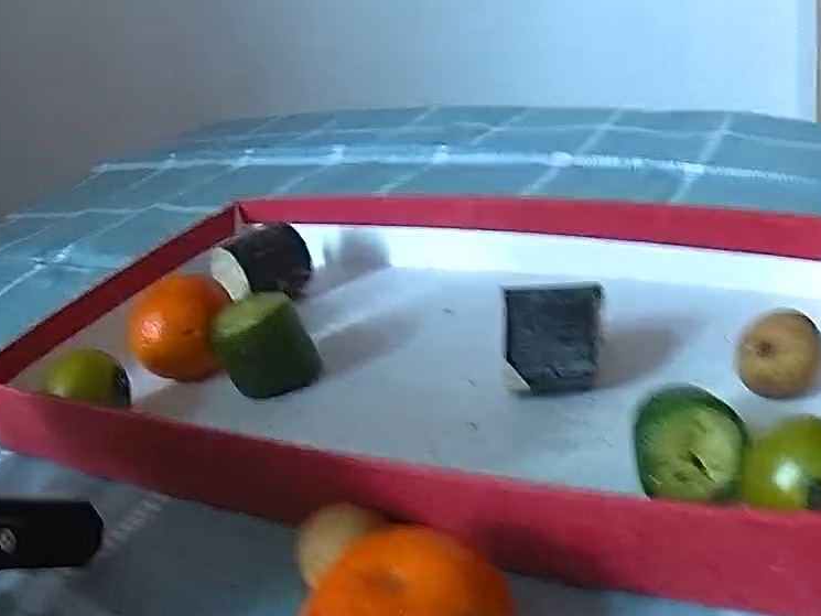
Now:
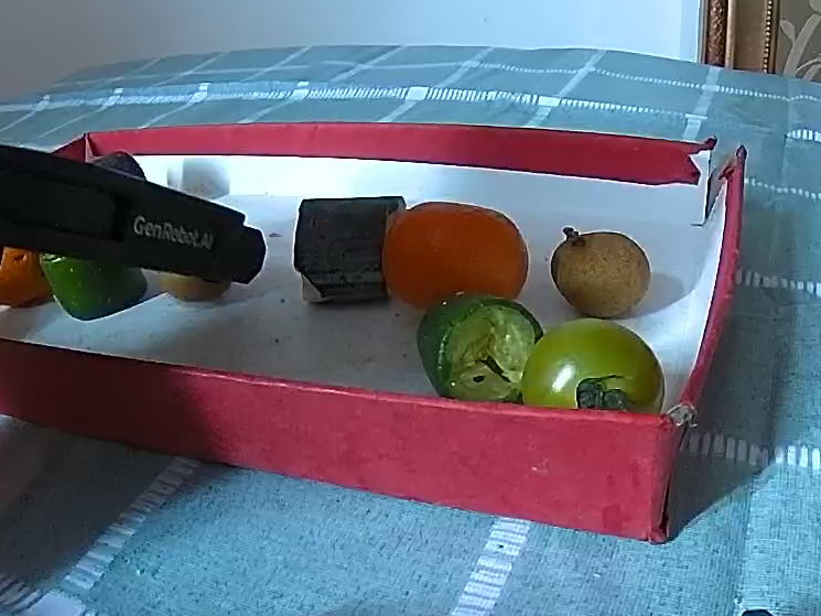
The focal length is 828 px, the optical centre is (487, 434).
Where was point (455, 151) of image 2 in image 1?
[624, 228]
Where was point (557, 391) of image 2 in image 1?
[784, 491]
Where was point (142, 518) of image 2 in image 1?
hidden
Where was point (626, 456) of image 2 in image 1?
out of view
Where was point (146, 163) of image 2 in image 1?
[304, 233]
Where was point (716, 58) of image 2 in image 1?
out of view
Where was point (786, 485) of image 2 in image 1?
out of view
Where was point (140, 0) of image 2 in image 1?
[256, 57]
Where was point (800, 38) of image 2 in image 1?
out of view
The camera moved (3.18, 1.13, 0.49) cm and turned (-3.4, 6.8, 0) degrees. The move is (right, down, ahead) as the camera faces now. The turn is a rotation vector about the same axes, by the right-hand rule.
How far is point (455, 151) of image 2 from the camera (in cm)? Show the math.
Same point in image 1: (624, 228)
Lens distortion: too large to triangulate
Depth by eye ≈ 33.4 cm
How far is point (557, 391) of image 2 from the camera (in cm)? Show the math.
Same point in image 1: (784, 491)
Lens distortion: too large to triangulate
Depth by eye ≈ 19.4 cm
